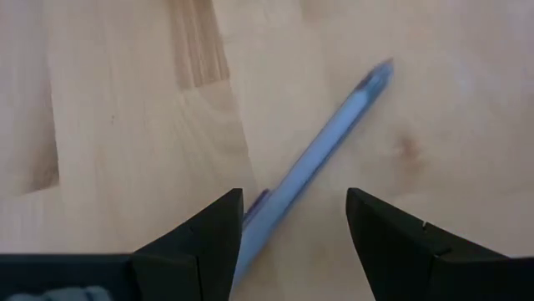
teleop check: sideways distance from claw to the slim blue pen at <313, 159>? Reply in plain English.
Close to 0.010 m to the right.
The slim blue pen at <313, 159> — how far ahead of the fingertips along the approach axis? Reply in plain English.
Something like 0.018 m.
